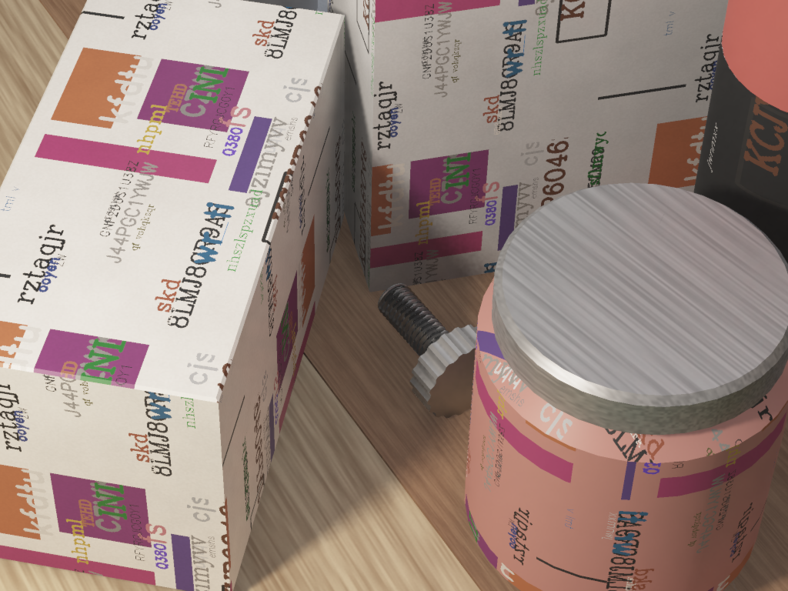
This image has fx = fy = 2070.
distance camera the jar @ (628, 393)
Approx. 50.9 centimeters.
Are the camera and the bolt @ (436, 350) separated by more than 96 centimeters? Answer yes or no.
No.
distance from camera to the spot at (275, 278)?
Approx. 57.3 centimeters.
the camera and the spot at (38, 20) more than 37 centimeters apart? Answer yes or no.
Yes.
